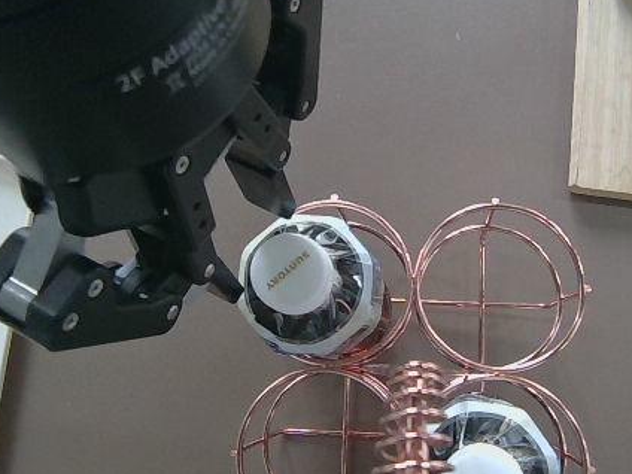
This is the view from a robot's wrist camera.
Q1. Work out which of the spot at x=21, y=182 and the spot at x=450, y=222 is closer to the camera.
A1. Going with the spot at x=21, y=182.

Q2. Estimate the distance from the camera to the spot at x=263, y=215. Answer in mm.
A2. Maybe 492 mm.

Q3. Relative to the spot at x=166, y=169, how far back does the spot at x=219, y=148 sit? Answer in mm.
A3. Something like 30 mm.

